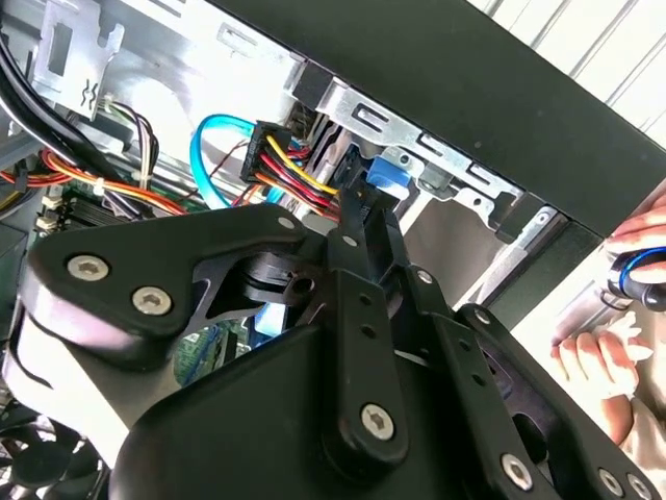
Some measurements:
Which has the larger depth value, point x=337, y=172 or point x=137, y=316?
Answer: Point x=337, y=172
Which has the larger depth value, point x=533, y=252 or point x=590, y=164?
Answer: Point x=533, y=252
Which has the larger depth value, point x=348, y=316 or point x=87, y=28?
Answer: Point x=87, y=28
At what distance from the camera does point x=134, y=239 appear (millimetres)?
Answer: 81 millimeters
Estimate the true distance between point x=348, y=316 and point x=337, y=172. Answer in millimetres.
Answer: 97 millimeters
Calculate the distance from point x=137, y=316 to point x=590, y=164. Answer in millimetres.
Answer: 148 millimeters
